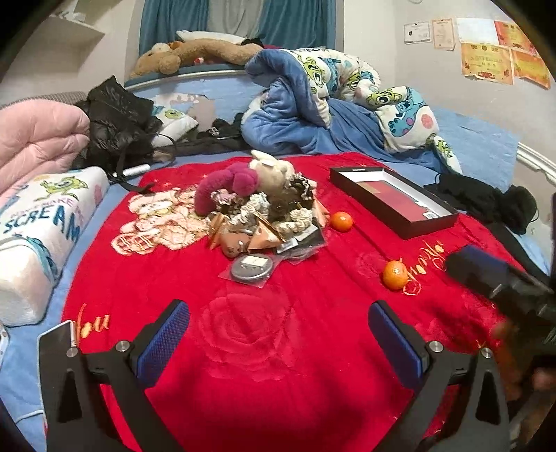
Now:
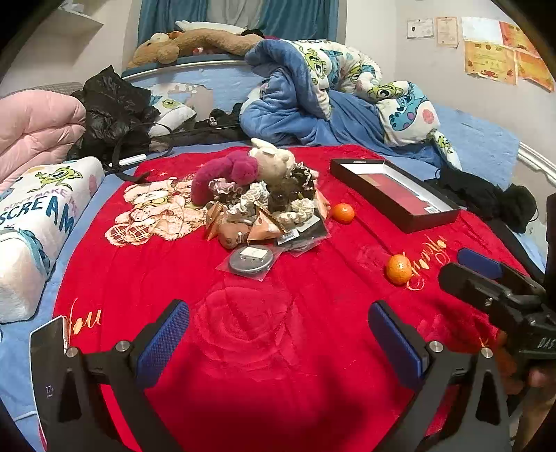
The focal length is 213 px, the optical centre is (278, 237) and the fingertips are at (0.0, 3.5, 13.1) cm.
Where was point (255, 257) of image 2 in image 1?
[256, 265]
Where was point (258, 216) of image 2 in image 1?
[258, 226]
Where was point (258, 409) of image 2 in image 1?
[257, 407]
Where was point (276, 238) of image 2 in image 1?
[275, 247]
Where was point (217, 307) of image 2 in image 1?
[219, 313]
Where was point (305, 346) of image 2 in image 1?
[303, 349]
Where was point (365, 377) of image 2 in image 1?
[362, 379]
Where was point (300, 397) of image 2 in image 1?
[298, 397]
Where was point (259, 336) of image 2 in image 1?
[259, 339]
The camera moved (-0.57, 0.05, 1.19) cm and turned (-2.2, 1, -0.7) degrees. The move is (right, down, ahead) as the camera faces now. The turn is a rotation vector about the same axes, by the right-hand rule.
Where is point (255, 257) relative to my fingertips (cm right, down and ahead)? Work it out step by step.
Same point in image 1: (256, 265)
Lens distortion: small
With the camera's turn undone = (256, 265) rotated by (2.2, -1, 0.7) degrees = (252, 256)
Disparity in x = 252 - 255 = -3 px, too small to triangulate
Estimated depth: about 25.7 cm
Right of the camera = (x - centre x) * depth / focal length = (255 - 278) * 25.7 / 213 = -2.8 cm
Down from the camera = (y - centre y) * depth / focal length = (257 - 237) * 25.7 / 213 = 2.4 cm
Offset = (right, down, depth) - fingertips = (-2.8, 2.4, 25.7) - (0.0, 3.5, 13.1) = (-2.8, -1.1, 12.6) cm
Is that point where the fingertips would close? no
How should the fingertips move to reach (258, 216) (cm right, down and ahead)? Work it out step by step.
Same point in image 1: (258, 226)
Lens distortion: small
With the camera's turn undone = (258, 226) rotated by (2.2, -1, 0.7) degrees = (254, 217)
Disparity in x = 254 - 258 = -4 px, too small to triangulate
Estimated depth: about 27.6 cm
Right of the camera = (x - centre x) * depth / focal length = (258 - 278) * 27.6 / 213 = -2.6 cm
Down from the camera = (y - centre y) * depth / focal length = (216 - 237) * 27.6 / 213 = -2.7 cm
Offset = (right, down, depth) - fingertips = (-2.6, -2.7, 27.6) - (0.0, 3.5, 13.1) = (-2.6, -6.2, 14.5) cm
Is that point where the fingertips would close? no
